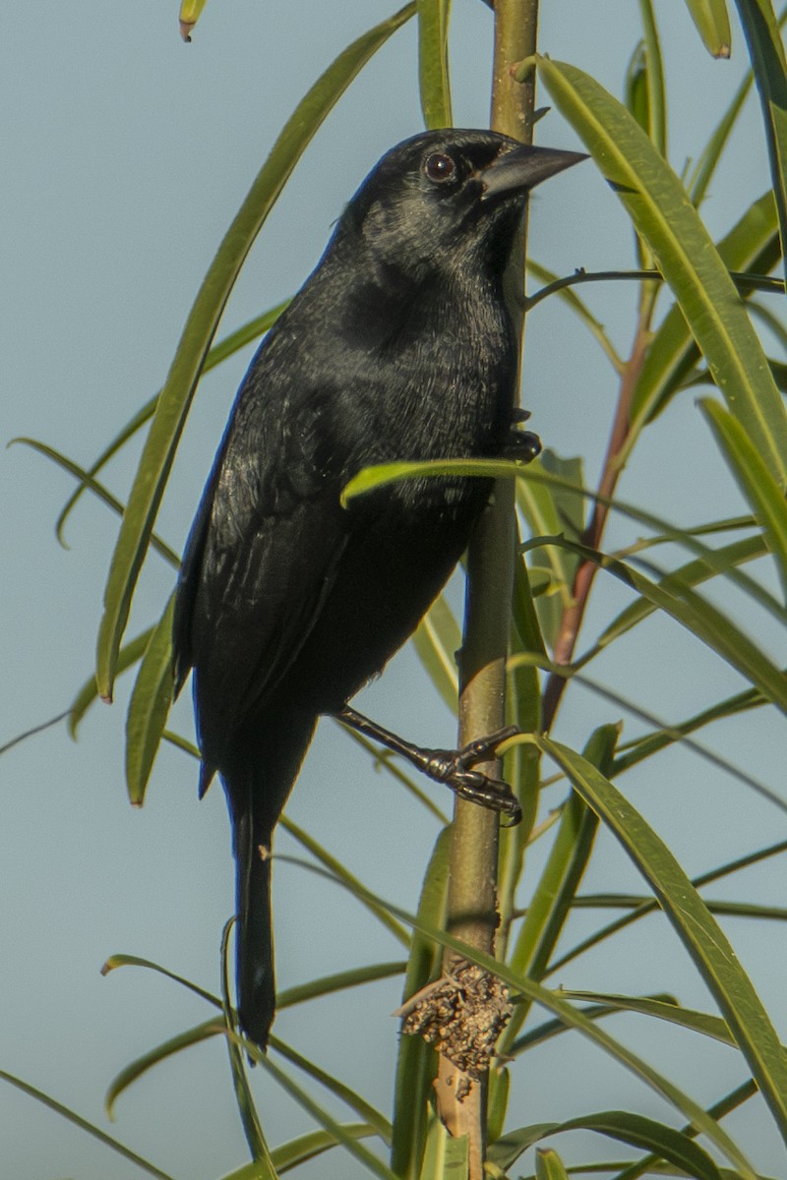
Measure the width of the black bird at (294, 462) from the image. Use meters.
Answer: That'd be about 0.059 meters.
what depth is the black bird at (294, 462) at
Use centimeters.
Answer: Somewhere near 46.3 centimeters.
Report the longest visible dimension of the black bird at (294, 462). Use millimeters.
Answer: Roughly 209 millimeters.
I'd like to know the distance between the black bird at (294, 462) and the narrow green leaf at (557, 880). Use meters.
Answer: That's roughly 0.128 meters.
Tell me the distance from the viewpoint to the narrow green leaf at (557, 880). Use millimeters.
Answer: Estimated at 381 millimeters.
